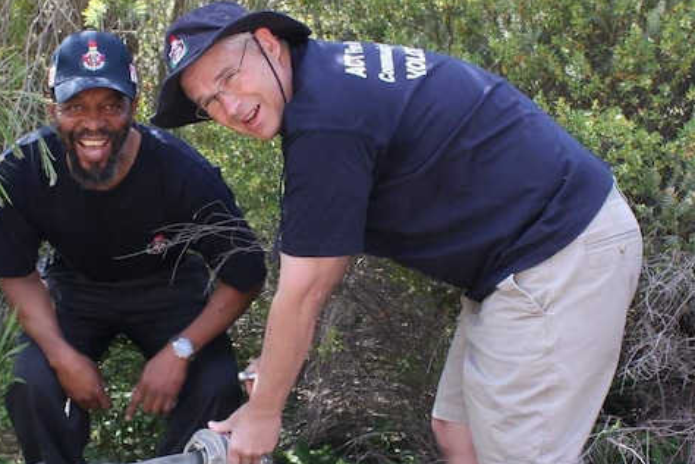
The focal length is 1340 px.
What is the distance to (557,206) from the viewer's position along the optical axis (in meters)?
3.19

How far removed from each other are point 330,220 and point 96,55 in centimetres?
132

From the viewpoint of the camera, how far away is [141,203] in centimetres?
412

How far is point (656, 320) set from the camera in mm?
3668

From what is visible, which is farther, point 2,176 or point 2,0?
point 2,0

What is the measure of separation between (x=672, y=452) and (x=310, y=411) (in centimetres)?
116

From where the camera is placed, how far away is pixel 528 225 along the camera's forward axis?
10.5ft

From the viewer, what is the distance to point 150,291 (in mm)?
4306

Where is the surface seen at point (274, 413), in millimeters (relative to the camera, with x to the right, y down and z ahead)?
(-174, 436, 3208)

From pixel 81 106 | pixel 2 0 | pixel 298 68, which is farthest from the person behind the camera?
pixel 2 0

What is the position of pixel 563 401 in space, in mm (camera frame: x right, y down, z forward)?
(512, 401, 3188)

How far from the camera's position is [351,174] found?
296 centimetres

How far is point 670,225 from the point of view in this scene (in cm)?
366

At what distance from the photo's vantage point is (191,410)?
4.09m

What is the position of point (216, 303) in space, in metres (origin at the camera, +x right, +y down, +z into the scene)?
(-0.41, 0.22, 4.15)

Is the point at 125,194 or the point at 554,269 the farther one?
the point at 125,194

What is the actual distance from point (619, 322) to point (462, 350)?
0.45m

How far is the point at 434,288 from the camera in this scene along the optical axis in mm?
4026

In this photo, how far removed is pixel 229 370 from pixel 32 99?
3.58 feet

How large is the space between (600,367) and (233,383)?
1303 mm

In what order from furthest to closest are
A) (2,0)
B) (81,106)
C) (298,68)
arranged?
(2,0) > (81,106) > (298,68)

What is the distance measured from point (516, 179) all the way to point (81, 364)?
1588mm

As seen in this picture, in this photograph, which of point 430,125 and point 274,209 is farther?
point 274,209
